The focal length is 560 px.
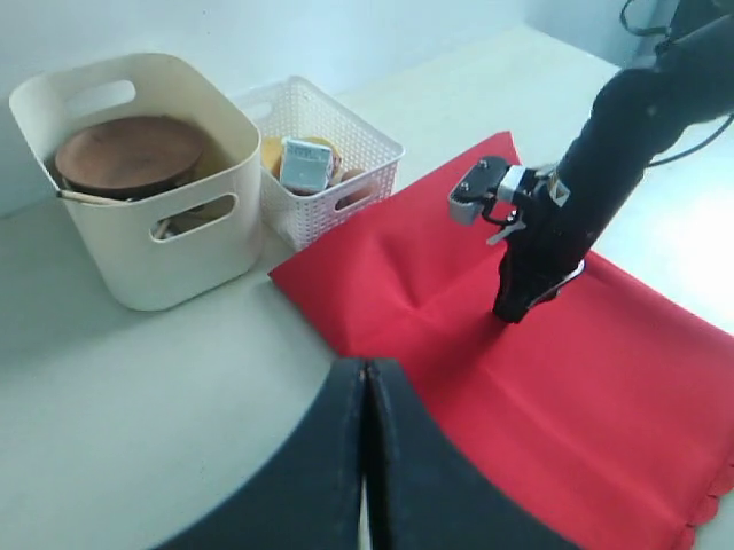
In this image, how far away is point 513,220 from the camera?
1.597ft

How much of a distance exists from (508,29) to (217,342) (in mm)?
824

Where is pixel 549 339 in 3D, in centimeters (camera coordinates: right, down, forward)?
(17.6, 8.6, 53.8)

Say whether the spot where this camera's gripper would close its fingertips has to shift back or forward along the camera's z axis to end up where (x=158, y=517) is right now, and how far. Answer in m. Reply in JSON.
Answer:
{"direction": "forward", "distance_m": 0.292}

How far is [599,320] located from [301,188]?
1.052ft

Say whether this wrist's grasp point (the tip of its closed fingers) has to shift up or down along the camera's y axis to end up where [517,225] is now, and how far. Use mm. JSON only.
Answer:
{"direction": "up", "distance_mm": 52}

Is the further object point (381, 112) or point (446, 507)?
point (381, 112)

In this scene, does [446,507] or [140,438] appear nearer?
[446,507]

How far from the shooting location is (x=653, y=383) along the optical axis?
50.7cm

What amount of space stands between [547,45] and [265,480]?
1.068 meters

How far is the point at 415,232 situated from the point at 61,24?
0.408 metres

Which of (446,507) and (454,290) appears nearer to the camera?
(446,507)

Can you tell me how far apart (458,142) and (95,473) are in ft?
1.900

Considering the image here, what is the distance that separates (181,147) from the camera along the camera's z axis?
609mm

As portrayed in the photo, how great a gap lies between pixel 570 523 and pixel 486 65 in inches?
28.92

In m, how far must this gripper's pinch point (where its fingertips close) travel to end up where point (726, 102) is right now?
0.348

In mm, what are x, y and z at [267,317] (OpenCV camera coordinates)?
(-93, 67, 546)

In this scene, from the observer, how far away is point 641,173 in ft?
1.341

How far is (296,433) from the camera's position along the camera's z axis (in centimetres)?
8.5

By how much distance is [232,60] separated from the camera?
71.1 centimetres

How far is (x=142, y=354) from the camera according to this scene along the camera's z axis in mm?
511

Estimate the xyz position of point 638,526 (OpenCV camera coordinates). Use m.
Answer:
(0.200, 0.203, 0.417)

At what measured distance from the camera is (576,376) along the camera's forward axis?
510 mm

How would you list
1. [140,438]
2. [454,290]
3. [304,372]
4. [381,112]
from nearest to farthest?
[140,438] < [304,372] < [454,290] < [381,112]

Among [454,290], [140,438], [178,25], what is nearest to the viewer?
[140,438]

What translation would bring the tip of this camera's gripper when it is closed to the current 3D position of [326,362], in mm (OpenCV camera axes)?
(-36, 71, 392)

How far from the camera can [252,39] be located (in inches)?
28.02
